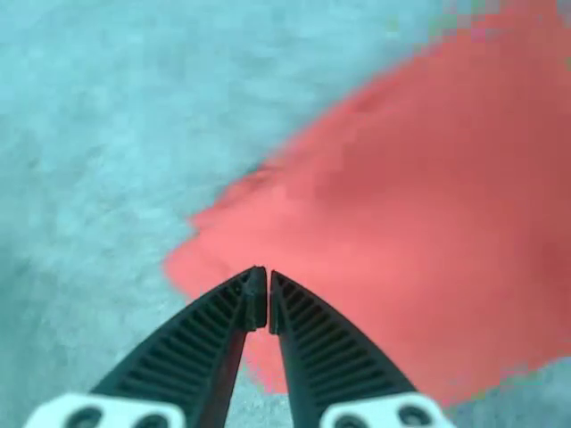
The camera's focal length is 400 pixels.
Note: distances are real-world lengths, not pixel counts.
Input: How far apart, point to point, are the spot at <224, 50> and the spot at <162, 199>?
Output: distance from the spot at <224, 50> to the spot at <162, 199> is roughly 6.8 cm
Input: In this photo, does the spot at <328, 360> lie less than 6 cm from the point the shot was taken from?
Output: no
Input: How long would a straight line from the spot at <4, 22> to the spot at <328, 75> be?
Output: The actual distance between the spot at <4, 22> and the spot at <328, 75> is close to 12.8 cm.
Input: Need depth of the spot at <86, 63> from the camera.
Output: The depth of the spot at <86, 63> is 16.0 cm.
